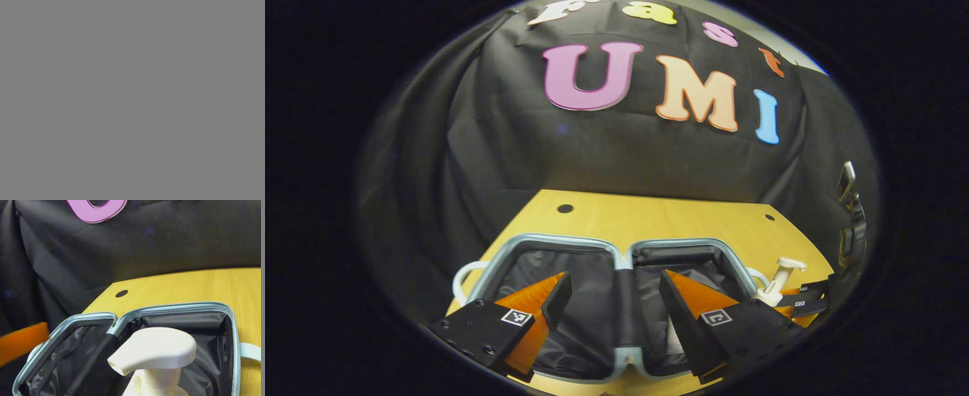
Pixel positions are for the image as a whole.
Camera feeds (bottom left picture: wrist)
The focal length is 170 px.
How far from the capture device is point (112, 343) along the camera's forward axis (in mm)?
294

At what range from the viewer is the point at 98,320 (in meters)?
0.419

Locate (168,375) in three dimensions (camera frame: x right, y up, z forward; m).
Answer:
(0.021, -0.050, 0.080)

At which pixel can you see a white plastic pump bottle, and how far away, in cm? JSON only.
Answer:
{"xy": [158, 380], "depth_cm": 8.2}

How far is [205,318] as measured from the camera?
28.0 cm

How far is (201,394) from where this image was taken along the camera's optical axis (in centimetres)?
18.6

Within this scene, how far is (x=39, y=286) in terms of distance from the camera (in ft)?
2.562

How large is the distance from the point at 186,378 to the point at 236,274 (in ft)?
1.474

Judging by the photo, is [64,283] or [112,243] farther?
[64,283]

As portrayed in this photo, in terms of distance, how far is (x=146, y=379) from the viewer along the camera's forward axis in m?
0.085

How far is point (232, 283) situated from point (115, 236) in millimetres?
467

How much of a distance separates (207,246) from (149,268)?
25.0 cm

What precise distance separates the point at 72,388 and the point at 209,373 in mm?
231

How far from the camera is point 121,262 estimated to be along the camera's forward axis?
26.48 inches

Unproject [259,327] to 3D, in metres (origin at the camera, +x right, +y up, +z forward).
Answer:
(0.270, -0.056, 0.256)

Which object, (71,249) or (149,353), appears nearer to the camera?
(149,353)

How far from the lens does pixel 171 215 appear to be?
1.547ft

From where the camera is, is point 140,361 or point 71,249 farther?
point 71,249
